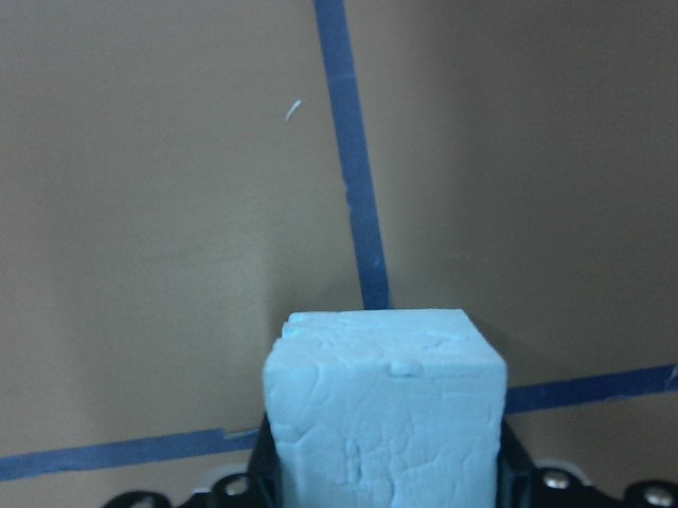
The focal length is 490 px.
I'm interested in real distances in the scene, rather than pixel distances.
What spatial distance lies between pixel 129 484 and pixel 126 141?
0.13 m

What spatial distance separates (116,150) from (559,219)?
0.16 meters

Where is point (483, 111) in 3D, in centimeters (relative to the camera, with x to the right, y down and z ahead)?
(4.8, -4.9, 16.6)

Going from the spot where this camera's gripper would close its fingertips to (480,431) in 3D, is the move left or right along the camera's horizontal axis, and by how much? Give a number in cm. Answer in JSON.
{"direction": "right", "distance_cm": 2.1}

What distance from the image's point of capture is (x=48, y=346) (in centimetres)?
18.1

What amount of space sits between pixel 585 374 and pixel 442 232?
0.240 ft

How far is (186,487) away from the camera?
0.612ft

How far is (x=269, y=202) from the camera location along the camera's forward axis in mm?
172

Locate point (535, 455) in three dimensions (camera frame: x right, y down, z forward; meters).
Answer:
(0.049, 0.050, 0.124)

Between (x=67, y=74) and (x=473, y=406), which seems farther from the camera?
(x=67, y=74)

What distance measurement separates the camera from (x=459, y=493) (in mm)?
122

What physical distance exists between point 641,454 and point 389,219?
0.418ft

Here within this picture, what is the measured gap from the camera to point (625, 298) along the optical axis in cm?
17.3

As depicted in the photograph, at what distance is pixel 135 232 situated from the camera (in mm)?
175

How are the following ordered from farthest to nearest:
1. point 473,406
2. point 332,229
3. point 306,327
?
point 332,229 → point 306,327 → point 473,406

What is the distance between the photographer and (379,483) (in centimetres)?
12.1

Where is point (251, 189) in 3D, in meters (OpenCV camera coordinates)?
(-0.031, -0.023, 0.171)

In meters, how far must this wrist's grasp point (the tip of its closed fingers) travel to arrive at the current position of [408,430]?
0.04

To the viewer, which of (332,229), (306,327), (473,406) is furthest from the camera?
(332,229)

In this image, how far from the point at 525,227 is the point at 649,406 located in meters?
0.08

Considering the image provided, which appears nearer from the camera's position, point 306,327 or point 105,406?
point 306,327

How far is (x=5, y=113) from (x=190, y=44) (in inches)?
2.74

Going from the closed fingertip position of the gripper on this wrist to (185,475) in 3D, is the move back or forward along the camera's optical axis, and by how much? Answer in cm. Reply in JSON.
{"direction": "forward", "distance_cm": 2.6}

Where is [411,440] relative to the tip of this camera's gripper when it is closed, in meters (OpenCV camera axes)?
(0.005, -0.013, -0.041)

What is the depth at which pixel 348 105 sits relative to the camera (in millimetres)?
167

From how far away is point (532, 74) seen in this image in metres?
0.16

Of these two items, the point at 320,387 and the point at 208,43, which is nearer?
the point at 320,387
